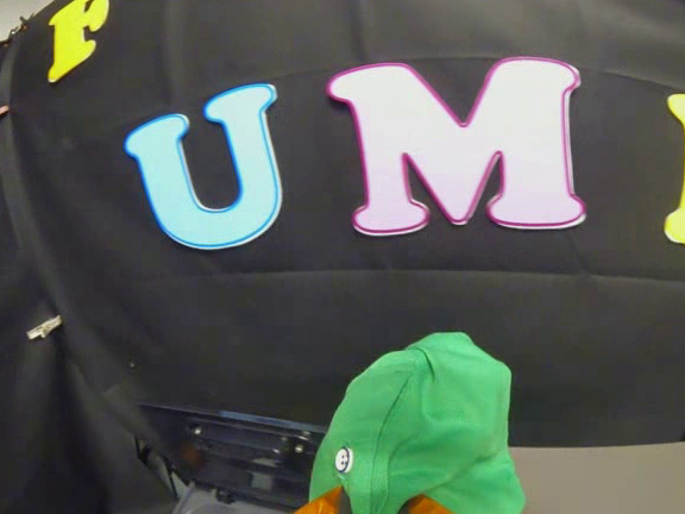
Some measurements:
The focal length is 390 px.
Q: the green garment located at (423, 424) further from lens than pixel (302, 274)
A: No.
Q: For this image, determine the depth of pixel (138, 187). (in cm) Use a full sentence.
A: From the lens, pixel (138, 187) is about 69 cm away.
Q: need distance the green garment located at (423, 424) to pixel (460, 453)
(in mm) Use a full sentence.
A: A straight line from the green garment located at (423, 424) to pixel (460, 453) would be 20 mm long.
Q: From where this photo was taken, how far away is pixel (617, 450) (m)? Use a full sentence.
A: Looking through the camera, pixel (617, 450) is about 0.25 m away.
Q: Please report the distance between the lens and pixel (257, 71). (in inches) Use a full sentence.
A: From the viewpoint of this photo, pixel (257, 71) is 22 in away.
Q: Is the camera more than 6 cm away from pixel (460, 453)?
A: Yes.
